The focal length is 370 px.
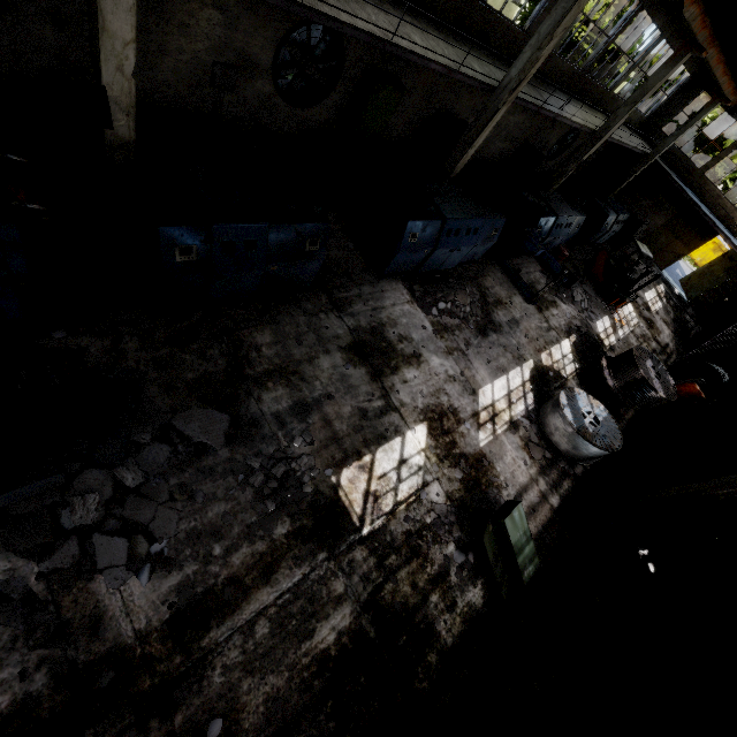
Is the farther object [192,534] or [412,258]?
[412,258]

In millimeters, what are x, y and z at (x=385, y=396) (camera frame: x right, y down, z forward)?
(382, 646, 8438)

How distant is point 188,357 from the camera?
6.64 metres

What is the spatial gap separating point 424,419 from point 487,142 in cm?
1546

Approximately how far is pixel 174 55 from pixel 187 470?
9118 mm

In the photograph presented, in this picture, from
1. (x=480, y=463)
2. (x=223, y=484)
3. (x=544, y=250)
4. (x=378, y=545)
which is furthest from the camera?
(x=544, y=250)

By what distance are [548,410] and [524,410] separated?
641 millimetres

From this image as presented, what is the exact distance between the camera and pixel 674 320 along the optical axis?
886 inches

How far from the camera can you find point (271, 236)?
6934mm

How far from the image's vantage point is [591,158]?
25.5 m

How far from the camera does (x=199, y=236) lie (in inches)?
238

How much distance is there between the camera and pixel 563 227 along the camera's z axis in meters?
16.2

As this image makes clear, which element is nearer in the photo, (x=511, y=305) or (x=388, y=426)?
(x=388, y=426)

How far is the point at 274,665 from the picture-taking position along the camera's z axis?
513 cm

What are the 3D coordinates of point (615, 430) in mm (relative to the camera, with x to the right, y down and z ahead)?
(6981, 1741, 10414)

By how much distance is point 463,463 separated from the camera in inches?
337

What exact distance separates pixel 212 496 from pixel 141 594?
4.73ft

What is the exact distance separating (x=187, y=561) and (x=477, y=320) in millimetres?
9939

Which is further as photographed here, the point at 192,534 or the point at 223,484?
the point at 223,484

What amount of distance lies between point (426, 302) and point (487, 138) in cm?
1144

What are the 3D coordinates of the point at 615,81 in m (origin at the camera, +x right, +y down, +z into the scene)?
(12.76, -14.84, 19.03)

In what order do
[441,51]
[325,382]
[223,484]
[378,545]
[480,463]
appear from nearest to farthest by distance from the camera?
[223,484]
[378,545]
[325,382]
[480,463]
[441,51]

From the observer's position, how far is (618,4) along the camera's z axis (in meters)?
22.5
